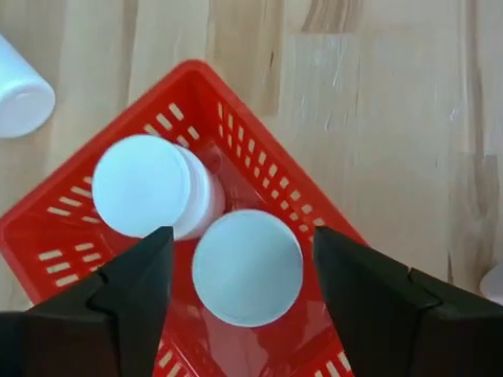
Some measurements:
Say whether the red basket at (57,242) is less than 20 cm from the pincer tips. Yes
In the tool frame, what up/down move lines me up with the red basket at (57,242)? 2.5 cm down
